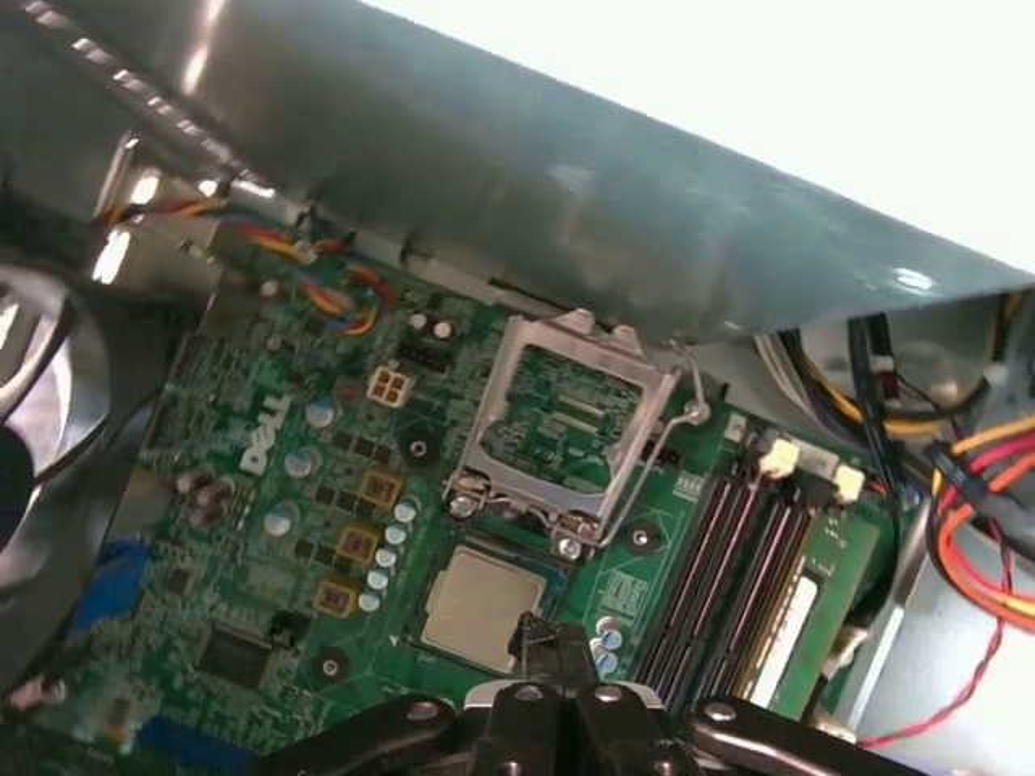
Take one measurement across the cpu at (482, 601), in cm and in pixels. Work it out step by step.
Physical size: about 3.3 cm
Edges: (461, 656), (500, 559)
Size in the image = sqrt((500 - 461)^2 + (656 - 559)^2) = 105 px
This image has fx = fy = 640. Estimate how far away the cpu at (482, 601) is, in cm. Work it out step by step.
Depth = focal length * physical size / size in the image = 640 * 3.3 / 105 = 20.1 cm
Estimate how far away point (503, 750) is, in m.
0.083
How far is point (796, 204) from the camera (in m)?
0.066
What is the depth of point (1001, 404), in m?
0.208
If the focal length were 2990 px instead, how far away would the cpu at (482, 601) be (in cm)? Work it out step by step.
Depth = focal length * physical size / size in the image = 2990 * 3.3 / 105 = 94.0 cm
